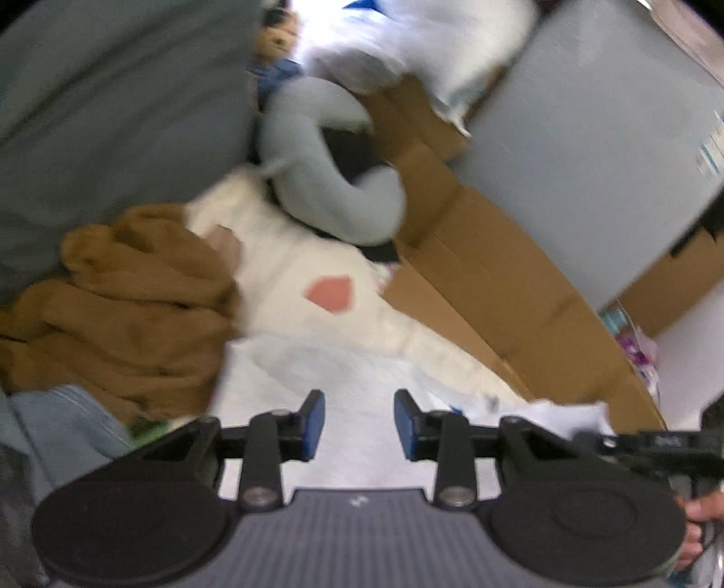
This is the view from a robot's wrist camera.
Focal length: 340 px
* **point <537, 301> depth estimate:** 576 millimeters
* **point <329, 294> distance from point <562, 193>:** 458 millimeters
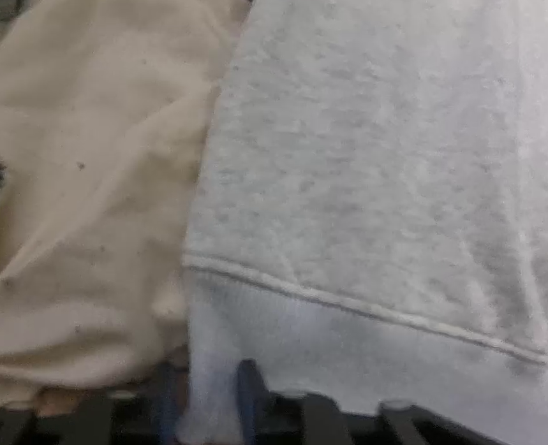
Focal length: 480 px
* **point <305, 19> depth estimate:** 198 millimeters
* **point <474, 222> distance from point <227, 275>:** 114 millimeters
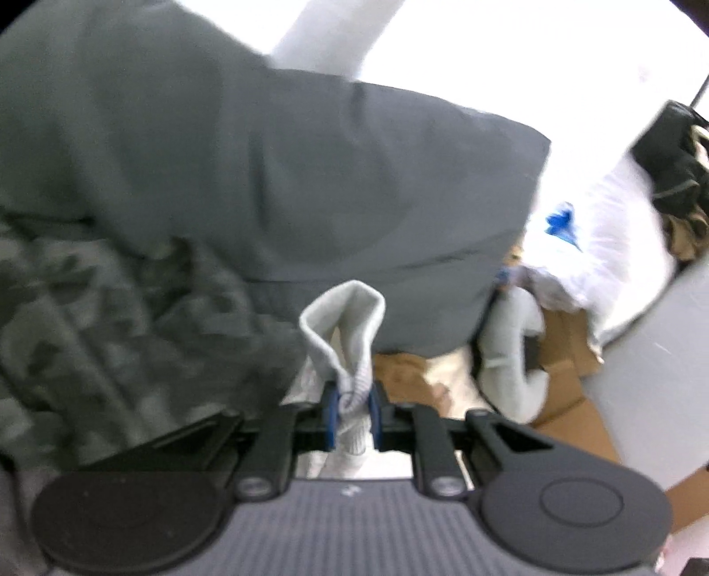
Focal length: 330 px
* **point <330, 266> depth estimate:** 353 millimeters
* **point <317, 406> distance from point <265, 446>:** 33 millimeters
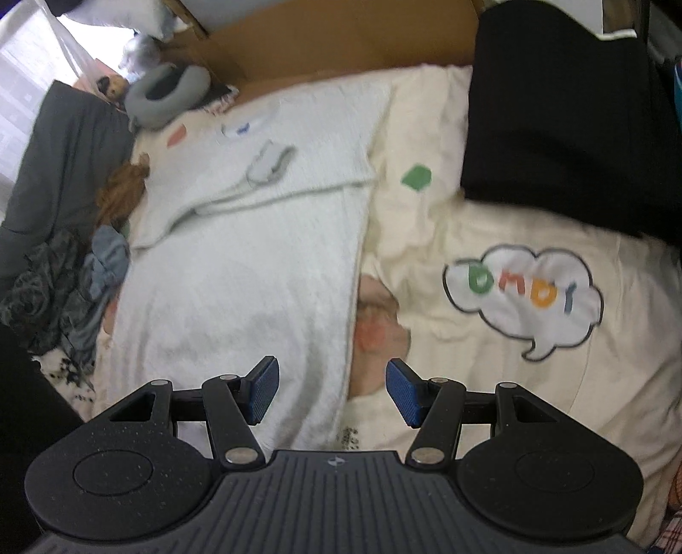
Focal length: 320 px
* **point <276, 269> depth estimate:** 431 millimeters
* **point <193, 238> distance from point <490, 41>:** 593 millimeters
